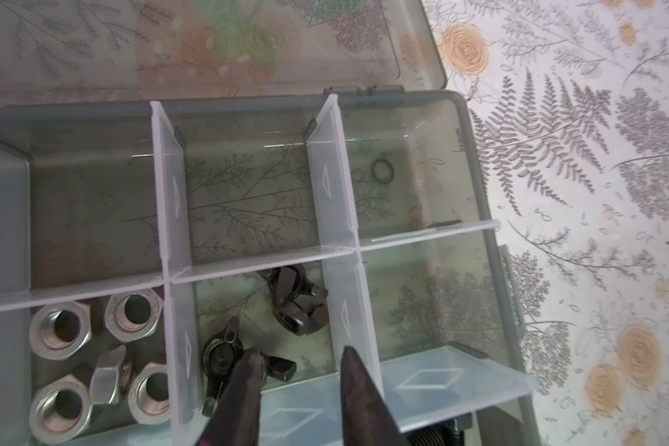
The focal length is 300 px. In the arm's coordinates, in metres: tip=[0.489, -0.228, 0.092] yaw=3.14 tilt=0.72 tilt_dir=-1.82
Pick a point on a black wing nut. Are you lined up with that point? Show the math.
Black wing nut: pixel (222, 351)
Spot straight below the gripper: (272, 323)
Error right in the image ≈ -0.026 m
Error up in the image ≈ -0.010 m
Image right, in the arm's axes = (cos(yaw), sin(yaw)) = (cos(3.14), sin(3.14)) = (-1.000, 0.002)
Image up, in the arm's axes = (-sin(yaw), cos(yaw)) = (-0.002, -1.000)
Move = error right × image right + error up × image up = -0.026 × (-1.000, 0.002) + (-0.010) × (-0.002, -1.000) = (0.026, 0.010) m
Target = tip + move = (0.489, -0.228) + (0.026, 0.010) = (0.515, -0.218) m
Distance to move = √(0.026² + 0.010²) = 0.028 m
Lined up (within 0.02 m)? 0.028 ≥ 0.02, so no
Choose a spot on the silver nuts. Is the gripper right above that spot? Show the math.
Silver nuts: pixel (61, 328)
Spot straight below the gripper: (272, 323)
Error right in the image ≈ -0.099 m
Error up in the image ≈ 0.003 m
Image right, in the arm's axes = (cos(yaw), sin(yaw)) = (cos(3.14), sin(3.14)) = (-1.000, 0.002)
Image up, in the arm's axes = (-sin(yaw), cos(yaw)) = (-0.002, -1.000)
Move = error right × image right + error up × image up = -0.099 × (-1.000, 0.002) + 0.003 × (-0.002, -1.000) = (0.099, -0.003) m
Target = tip + move = (0.489, -0.228) + (0.099, -0.003) = (0.588, -0.231) m
Distance to move = √(0.099² + (-0.003)²) = 0.099 m
Lined up (within 0.02 m)? 0.099 ≥ 0.02, so no
